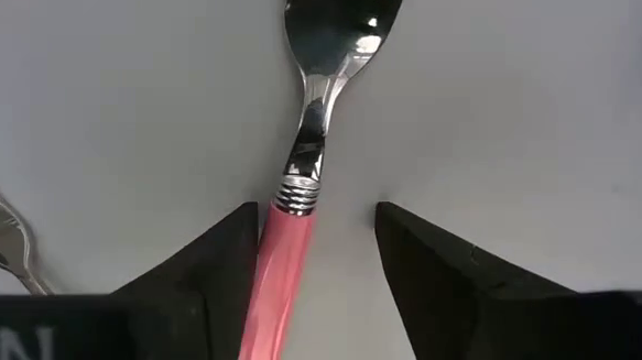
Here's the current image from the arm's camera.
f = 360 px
To face the pink-handled fork at (x=300, y=173) head-on, the hand should translate 1 centimetre to the left and 2 centimetres up.
